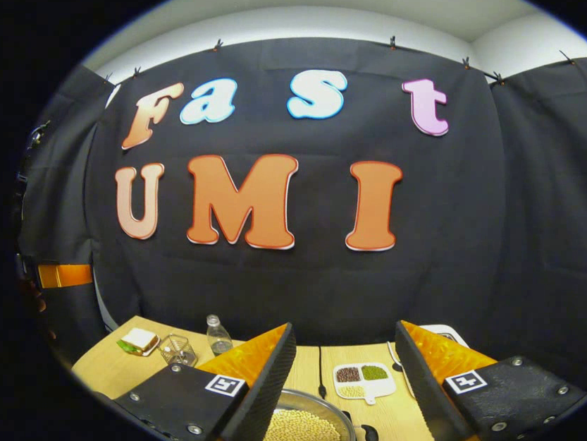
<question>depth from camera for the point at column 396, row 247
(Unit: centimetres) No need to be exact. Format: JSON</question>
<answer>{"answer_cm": 64}</answer>
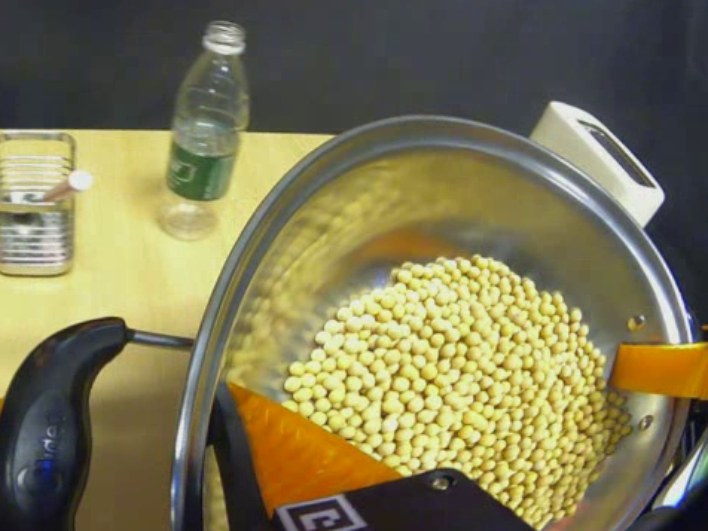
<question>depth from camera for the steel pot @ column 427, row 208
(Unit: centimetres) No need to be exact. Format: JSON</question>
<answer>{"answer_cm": 23}</answer>
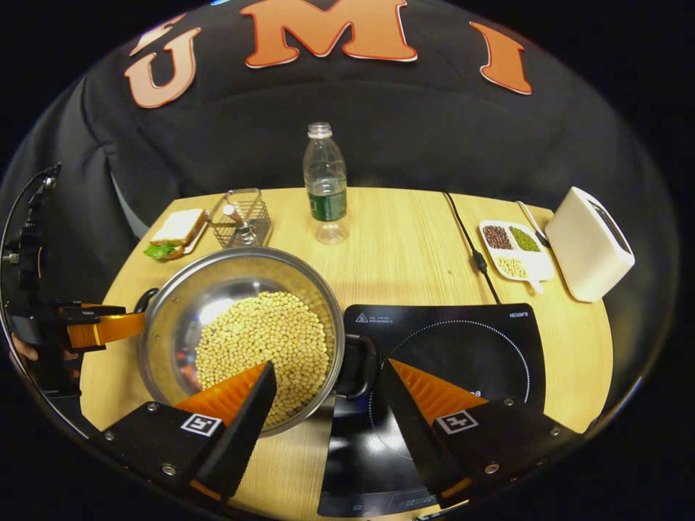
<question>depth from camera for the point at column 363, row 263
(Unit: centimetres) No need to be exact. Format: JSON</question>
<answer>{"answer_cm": 38}</answer>
